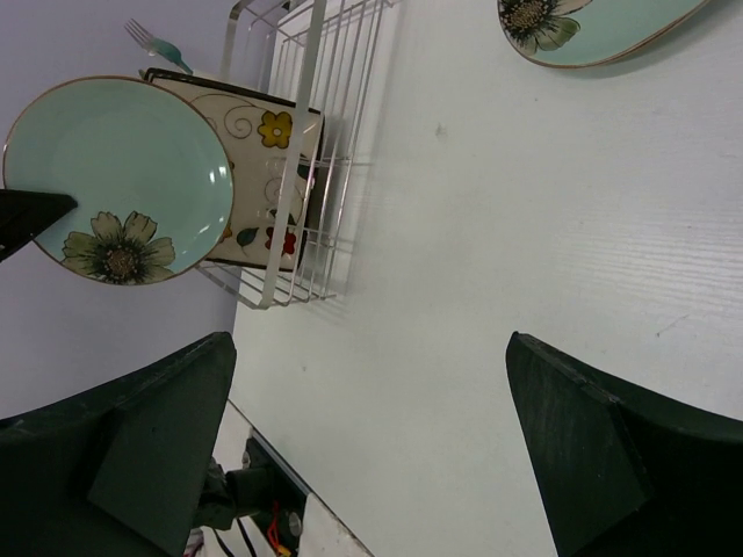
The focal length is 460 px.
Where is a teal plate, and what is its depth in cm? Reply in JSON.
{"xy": [117, 144], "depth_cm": 43.5}
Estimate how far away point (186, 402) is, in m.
0.111
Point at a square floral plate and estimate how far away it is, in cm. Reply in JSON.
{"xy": [251, 121], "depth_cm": 56.4}
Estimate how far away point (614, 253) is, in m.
0.300
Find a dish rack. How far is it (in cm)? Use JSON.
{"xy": [314, 55], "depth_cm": 46.4}
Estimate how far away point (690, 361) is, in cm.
25.9
